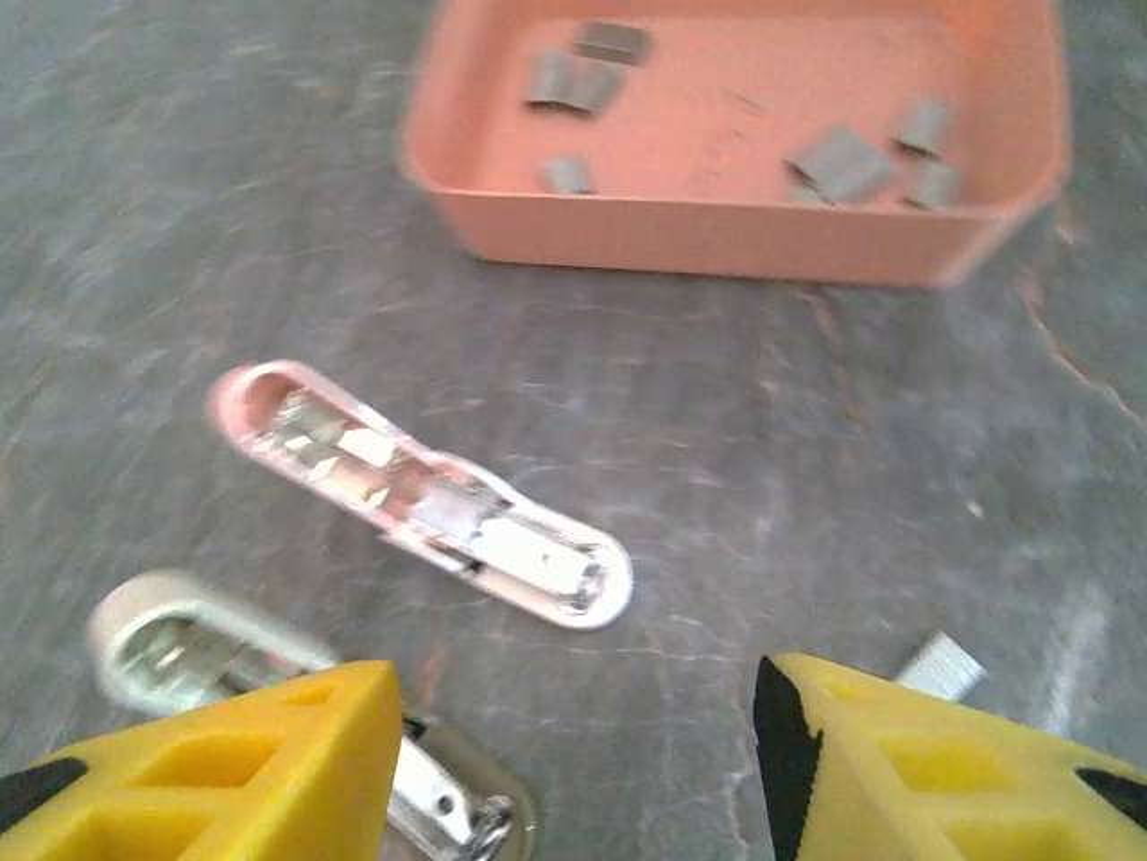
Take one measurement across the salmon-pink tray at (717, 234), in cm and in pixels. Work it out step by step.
Real size ≈ 18.0 cm
Opposite edges: (402, 144), (1069, 144)
Apparent size = 1069 - 402 = 667 px
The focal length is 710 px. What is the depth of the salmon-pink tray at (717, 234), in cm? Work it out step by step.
Depth = focal length × real size / apparent size = 710 × 18.0 / 667 = 19.2 cm
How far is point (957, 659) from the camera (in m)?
0.171
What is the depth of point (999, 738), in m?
0.067
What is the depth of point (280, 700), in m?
0.078
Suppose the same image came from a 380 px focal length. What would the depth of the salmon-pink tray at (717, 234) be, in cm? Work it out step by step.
Depth = focal length × real size / apparent size = 380 × 18.0 / 667 = 10.3 cm
